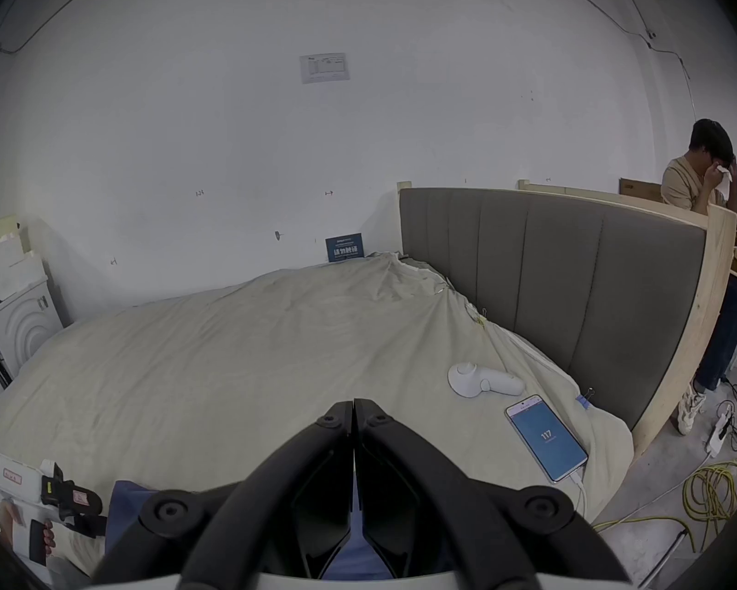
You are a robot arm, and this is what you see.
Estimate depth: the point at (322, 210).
About 115.3 centimeters from the camera.
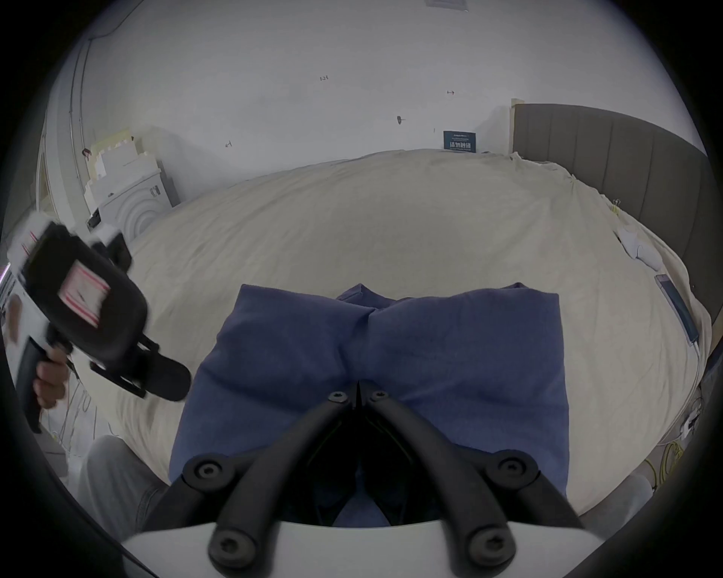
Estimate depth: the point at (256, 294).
About 14.6 centimeters from the camera.
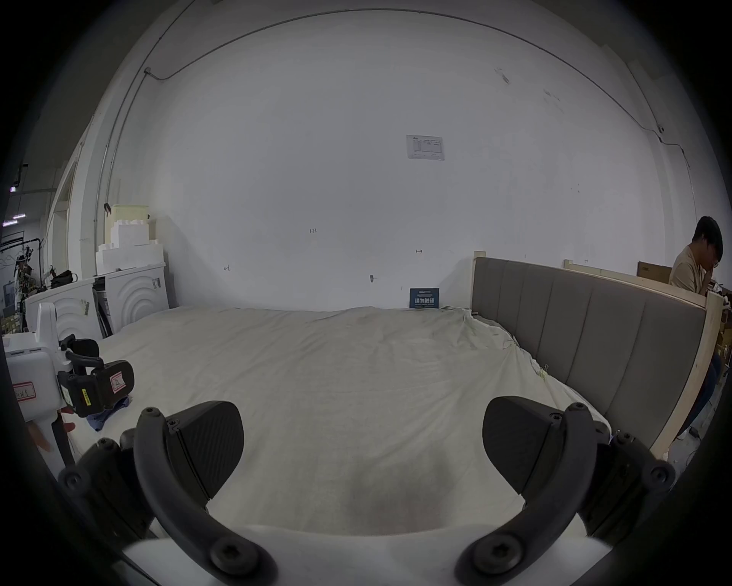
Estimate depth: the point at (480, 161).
About 104.3 centimeters from the camera.
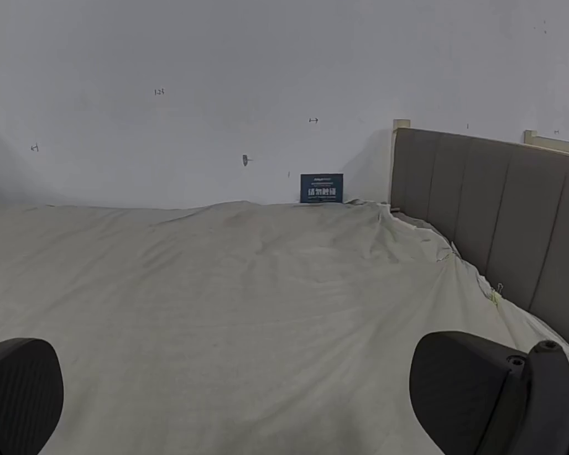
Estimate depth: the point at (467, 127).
About 123.6 centimeters from the camera.
